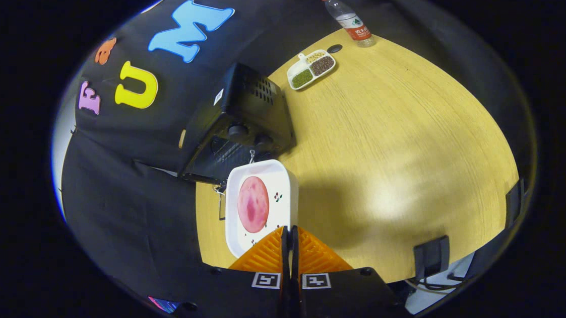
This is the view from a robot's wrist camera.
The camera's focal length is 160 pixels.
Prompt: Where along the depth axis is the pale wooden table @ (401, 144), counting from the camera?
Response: 20.5 cm

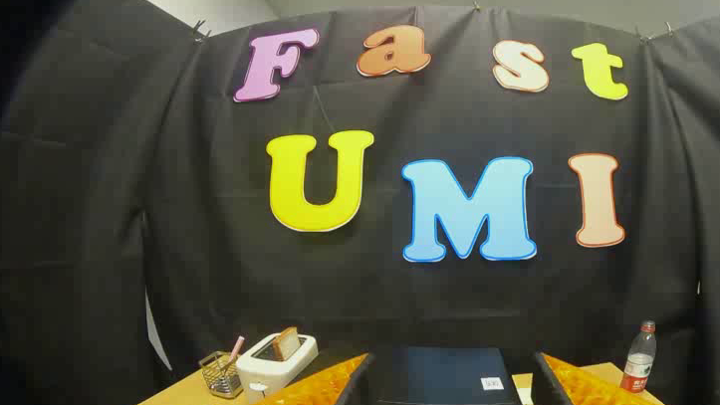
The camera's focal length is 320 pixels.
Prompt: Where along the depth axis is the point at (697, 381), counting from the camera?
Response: 34.9 cm

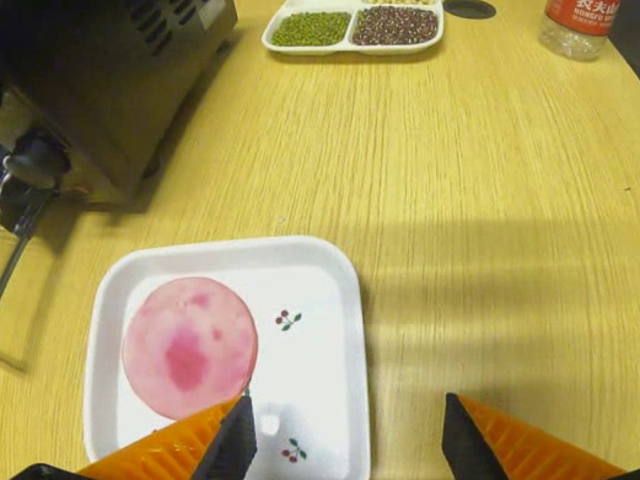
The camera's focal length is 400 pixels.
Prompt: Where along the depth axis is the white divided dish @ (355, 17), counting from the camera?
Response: 30.2 cm

